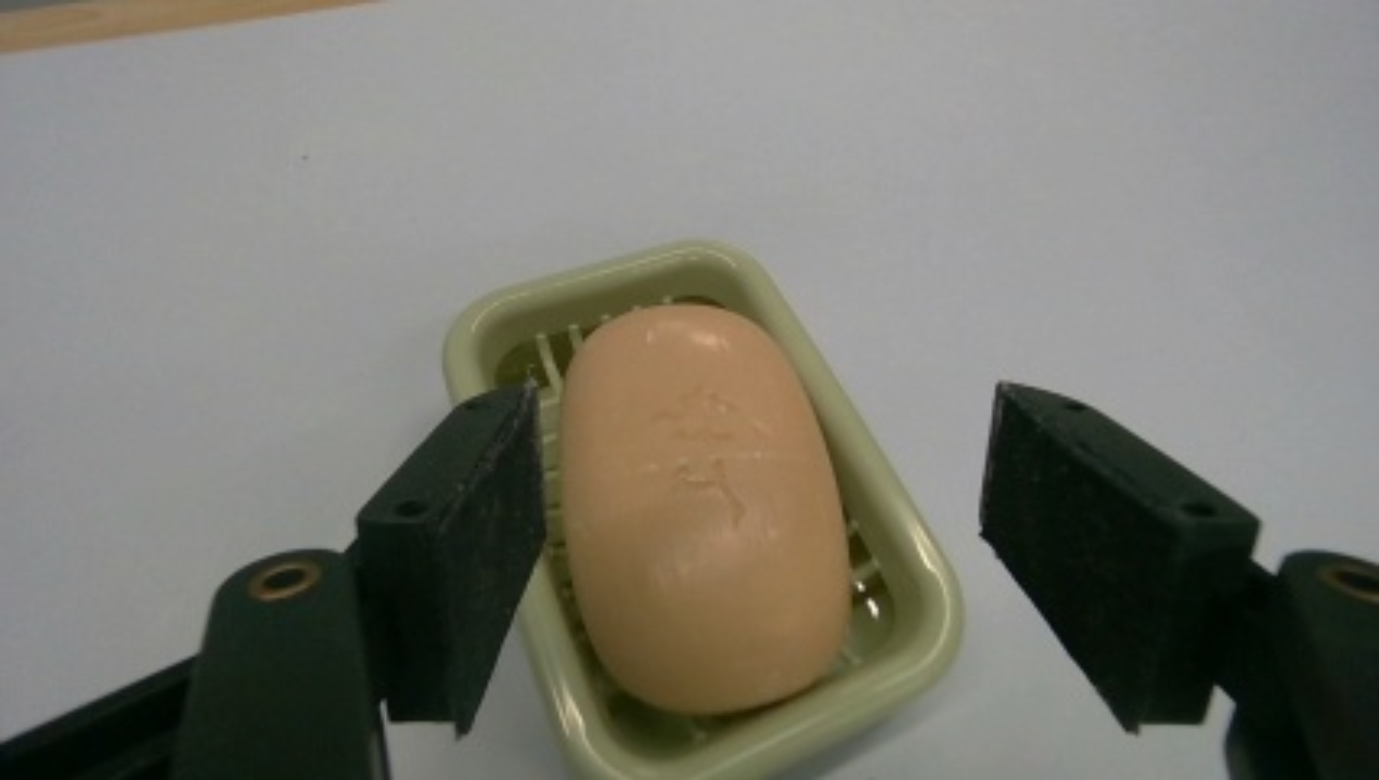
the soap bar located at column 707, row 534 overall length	0.081m
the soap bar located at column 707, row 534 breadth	0.054m
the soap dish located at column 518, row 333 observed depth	0.178m
